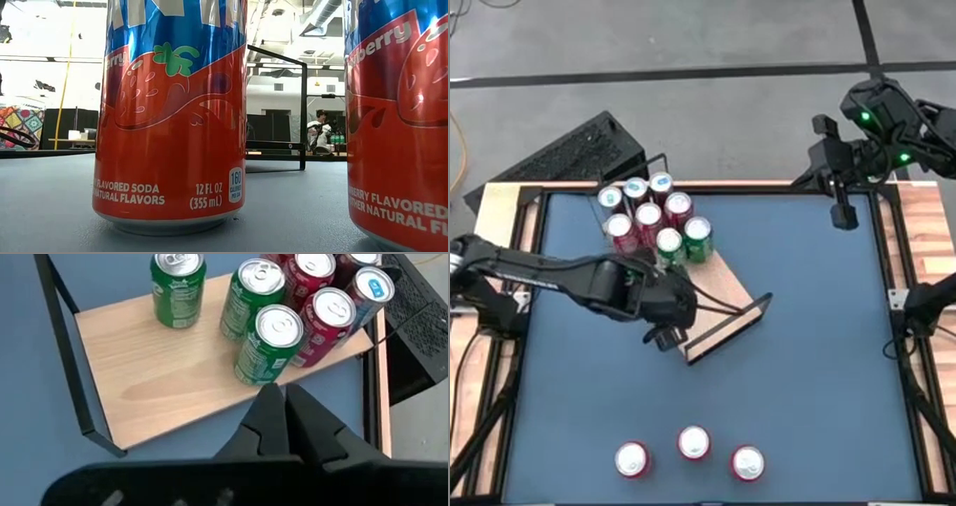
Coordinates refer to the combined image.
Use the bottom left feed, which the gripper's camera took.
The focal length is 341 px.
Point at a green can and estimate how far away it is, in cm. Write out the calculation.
Position in the image: (178, 283)
Opposite edges: (152, 283), (204, 283)
Span in pixels = 204 - 152 = 52 px
Real span ≈ 6.0 cm
Depth = focal length * real span / span in pixels = 341 * 6.0 / 52 = 39.3 cm
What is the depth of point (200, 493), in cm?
3.7
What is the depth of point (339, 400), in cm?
53.9
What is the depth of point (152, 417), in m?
0.421
